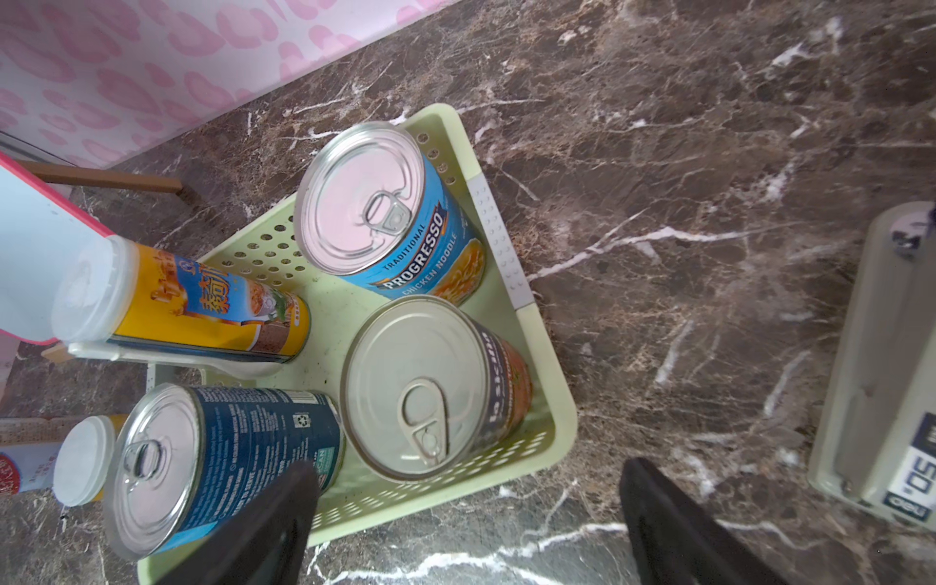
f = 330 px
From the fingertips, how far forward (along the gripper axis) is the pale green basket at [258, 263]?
approximately 20.7 cm

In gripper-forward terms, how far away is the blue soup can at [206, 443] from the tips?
approximately 6.4 cm

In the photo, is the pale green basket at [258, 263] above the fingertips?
yes

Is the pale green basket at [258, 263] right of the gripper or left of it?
left

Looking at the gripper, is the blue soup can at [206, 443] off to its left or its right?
left

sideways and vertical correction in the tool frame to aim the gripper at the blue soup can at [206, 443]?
14.4 cm to the left and 6.3 cm down

